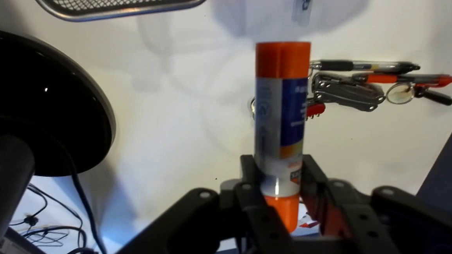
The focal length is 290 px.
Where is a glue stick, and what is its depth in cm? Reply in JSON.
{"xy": [282, 57], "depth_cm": 12.7}
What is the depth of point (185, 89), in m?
0.330
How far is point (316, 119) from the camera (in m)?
0.386
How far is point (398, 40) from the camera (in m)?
0.316
